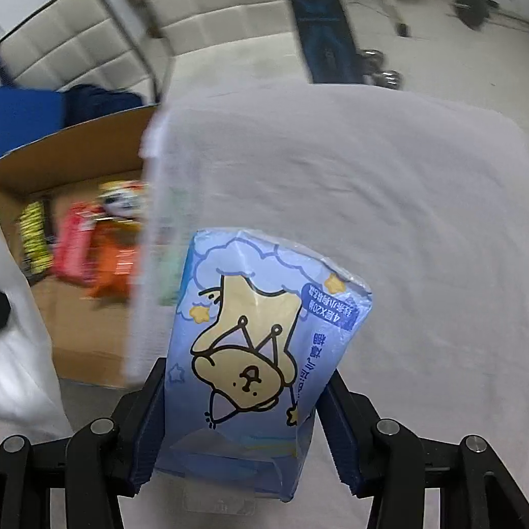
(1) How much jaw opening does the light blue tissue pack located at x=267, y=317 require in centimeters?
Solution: about 5.0 cm
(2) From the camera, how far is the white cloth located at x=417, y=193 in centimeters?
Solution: about 29.0 cm
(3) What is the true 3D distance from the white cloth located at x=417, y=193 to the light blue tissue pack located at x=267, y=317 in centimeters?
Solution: about 29.2 cm
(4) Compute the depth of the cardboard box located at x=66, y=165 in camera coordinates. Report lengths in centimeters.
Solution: about 34.3 cm
